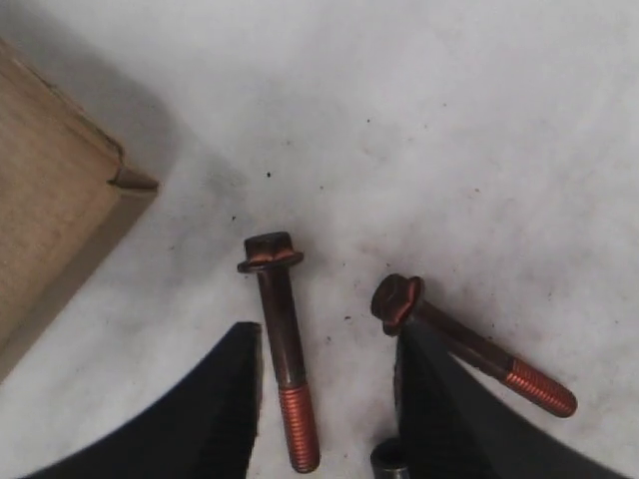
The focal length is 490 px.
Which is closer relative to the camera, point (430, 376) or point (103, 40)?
point (430, 376)

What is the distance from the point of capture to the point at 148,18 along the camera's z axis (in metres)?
0.160

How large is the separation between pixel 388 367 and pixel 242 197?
2.95 inches

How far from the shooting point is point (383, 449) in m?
0.160

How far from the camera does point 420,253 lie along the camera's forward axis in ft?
0.544

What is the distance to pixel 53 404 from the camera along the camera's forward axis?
15.7 centimetres

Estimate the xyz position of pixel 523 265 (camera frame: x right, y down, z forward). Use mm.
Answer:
(69, 16, 168)

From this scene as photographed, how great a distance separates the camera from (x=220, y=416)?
3.00 inches

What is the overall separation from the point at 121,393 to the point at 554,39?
185 millimetres

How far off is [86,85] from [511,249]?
149 millimetres

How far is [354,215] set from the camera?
164mm

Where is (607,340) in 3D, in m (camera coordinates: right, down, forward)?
(0.098, 0.042, 0.171)

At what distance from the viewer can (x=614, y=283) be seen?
17.1 cm

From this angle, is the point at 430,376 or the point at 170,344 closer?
the point at 430,376

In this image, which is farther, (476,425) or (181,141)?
(181,141)

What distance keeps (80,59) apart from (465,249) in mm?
140

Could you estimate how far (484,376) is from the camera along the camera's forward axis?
0.550 ft
